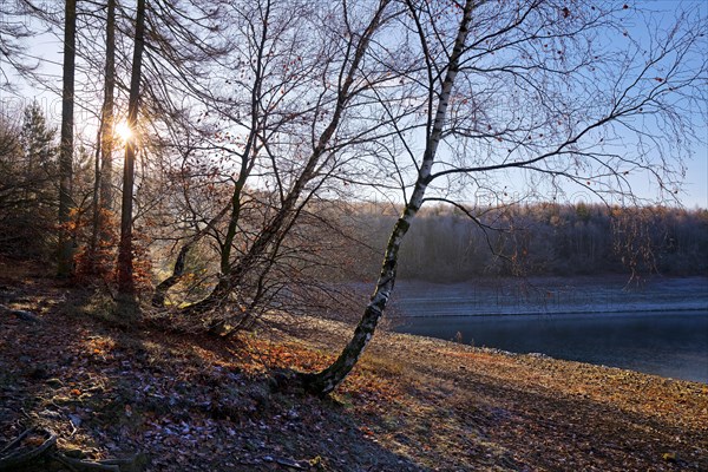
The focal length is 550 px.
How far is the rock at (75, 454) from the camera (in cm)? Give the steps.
Opposite edges: (62, 453), (85, 453)
Actual size ≈ 16.4 cm
Size in the image = 85 - 62 = 23 px
Distance from the camera = focal length * actual size / size in the image = 550 * 16.4 / 23 = 392.2 cm
